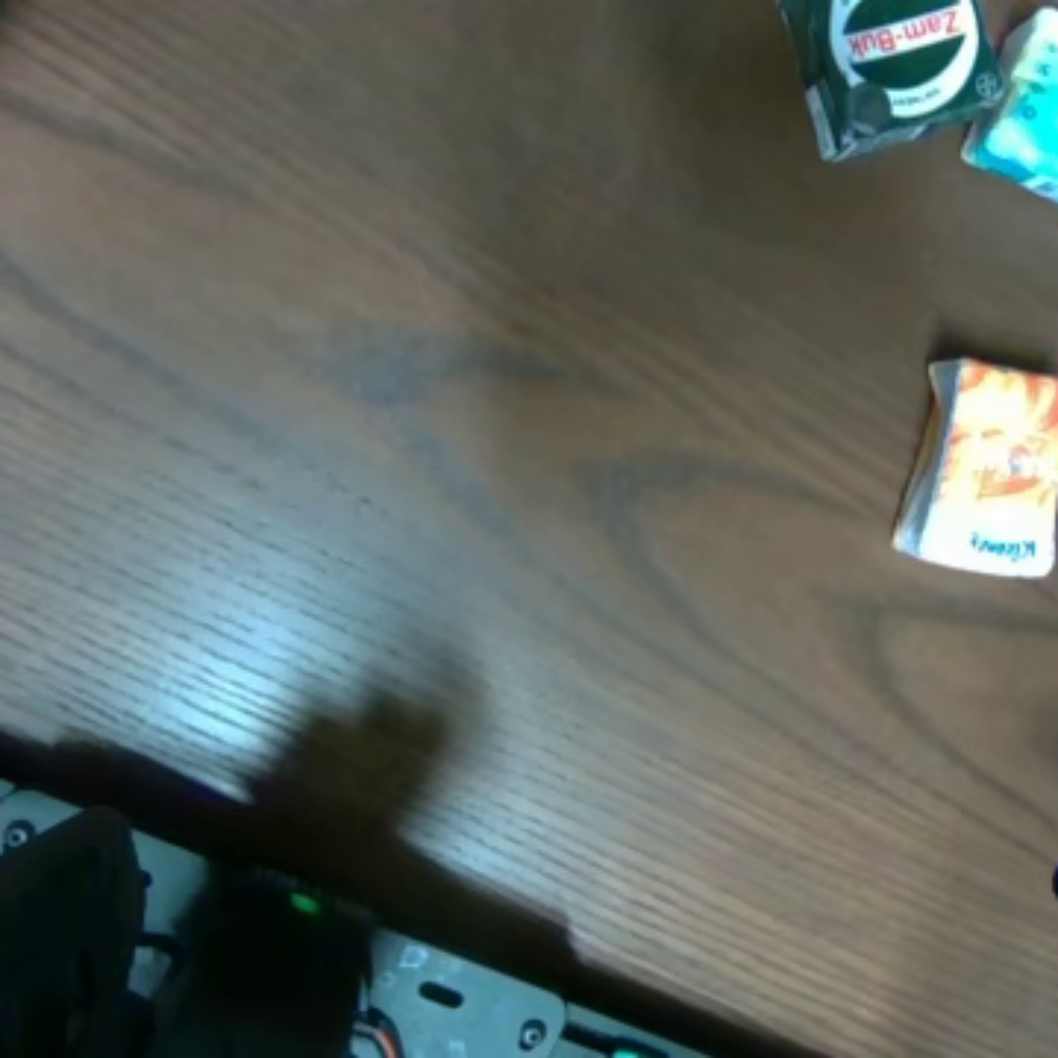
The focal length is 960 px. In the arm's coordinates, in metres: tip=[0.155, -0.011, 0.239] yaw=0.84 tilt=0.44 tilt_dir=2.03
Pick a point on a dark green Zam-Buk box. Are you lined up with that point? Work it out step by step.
Dark green Zam-Buk box: at (900, 77)
Going straight down, the gripper lands at: (468, 587)
Error right in the picture ≈ 0.145 m
Error up in the picture ≈ 0.180 m
Picture right, in the arm's axes = (cos(yaw), sin(yaw)) = (cos(0.84), sin(0.84)) = (0.667, 0.745)
Picture up, in the arm's axes = (-sin(yaw), cos(yaw)) = (-0.745, 0.667)
Move = error right · picture right + error up · picture up = 0.145 · (0.667, 0.745) + 0.180 · (-0.745, 0.667) = (-0.037, 0.228) m
Goal = tip + move = (0.155, -0.011) + (-0.037, 0.228) = (0.118, 0.217) m
Distance to move = √((-0.037)² + 0.228²) = 0.231 m
Lined up (within 0.02 m)? 0.231 ≥ 0.02, so no
